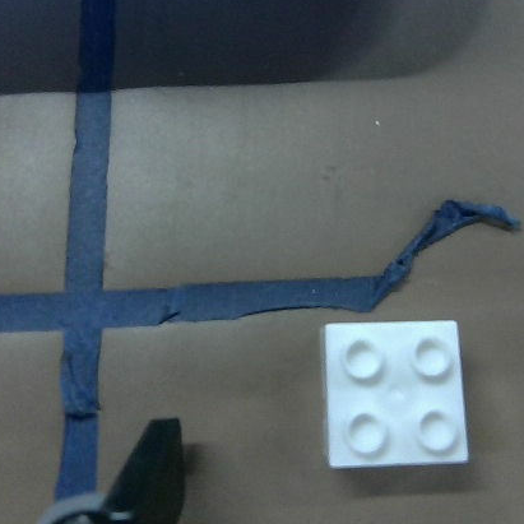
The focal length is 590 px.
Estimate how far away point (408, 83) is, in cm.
18.0
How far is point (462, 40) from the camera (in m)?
0.184
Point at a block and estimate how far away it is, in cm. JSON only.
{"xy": [393, 376], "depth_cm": 14.0}
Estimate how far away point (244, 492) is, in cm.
15.0
